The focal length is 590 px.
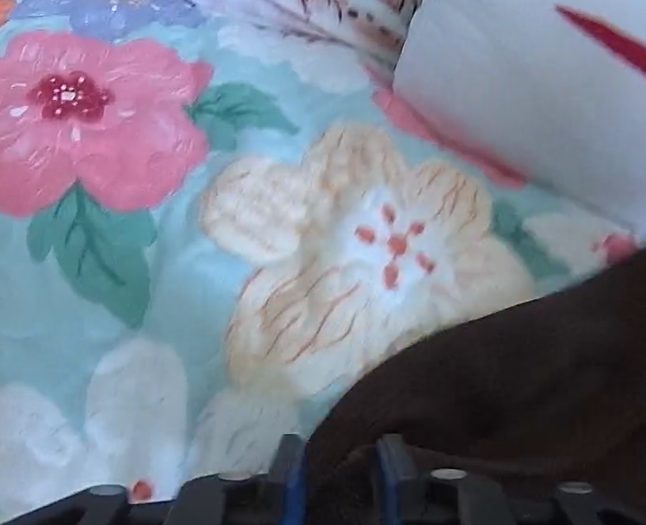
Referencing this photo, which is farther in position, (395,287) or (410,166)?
(410,166)

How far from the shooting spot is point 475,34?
0.32 m

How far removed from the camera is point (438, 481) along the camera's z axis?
0.323 ft

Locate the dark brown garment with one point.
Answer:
(591, 393)

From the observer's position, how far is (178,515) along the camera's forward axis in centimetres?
8.2

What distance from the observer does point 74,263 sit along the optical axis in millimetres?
213

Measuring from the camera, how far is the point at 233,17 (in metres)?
0.39

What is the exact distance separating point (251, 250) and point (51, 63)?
174 millimetres

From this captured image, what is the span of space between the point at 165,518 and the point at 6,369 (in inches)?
4.65

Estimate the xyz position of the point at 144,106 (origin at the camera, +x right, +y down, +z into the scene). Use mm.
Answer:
(-92, -82, 290)

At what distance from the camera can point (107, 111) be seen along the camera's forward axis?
0.915 ft

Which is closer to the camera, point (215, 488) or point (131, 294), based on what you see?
point (215, 488)

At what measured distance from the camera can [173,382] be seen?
0.19 metres

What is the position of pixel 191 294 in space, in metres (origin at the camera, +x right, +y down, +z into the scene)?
(-0.050, 0.012, 0.220)

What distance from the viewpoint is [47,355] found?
7.20 inches

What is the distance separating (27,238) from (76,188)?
3.6 centimetres

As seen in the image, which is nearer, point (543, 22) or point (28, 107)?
point (28, 107)

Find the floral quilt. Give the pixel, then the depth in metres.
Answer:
(12,232), 0.207 metres

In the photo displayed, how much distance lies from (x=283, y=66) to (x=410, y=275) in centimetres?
17.3
